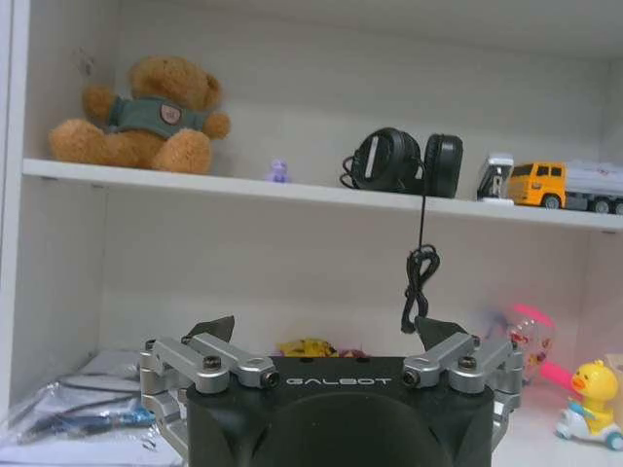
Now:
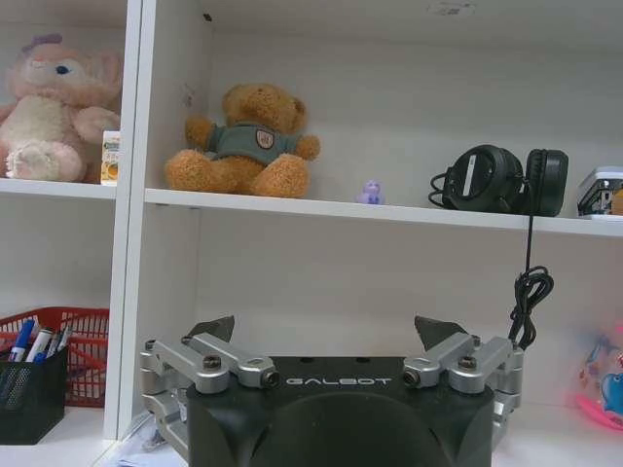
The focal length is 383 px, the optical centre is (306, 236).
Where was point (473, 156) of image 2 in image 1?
[376, 138]
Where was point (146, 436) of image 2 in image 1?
[23, 427]
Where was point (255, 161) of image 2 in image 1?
[158, 137]
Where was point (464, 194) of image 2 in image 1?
[366, 175]
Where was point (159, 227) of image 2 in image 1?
[46, 202]
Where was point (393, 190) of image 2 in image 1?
[309, 173]
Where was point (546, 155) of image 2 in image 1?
[442, 139]
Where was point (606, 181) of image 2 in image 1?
[499, 167]
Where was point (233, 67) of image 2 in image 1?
[142, 38]
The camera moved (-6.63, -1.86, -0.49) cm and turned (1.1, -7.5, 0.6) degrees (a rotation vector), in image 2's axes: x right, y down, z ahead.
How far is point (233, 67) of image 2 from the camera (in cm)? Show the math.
Match in image 1: (142, 38)
Lens distortion: small
Without the rotation = (142, 38) rotated by (-1.1, 7.5, -0.6) degrees = (198, 57)
Parallax in x = 198 - 233 = -35 px
Pixels from centre = 198 - 306 = -108 px
Depth = (focal length * move right - pixels from centre * move ahead) / parallax = (383 * (-6.63) - (-108) * (-0.49)) / (-35) = (-2539.29 - 52.92) / (-35) = -2592.21 / (-35) = 74.1 cm
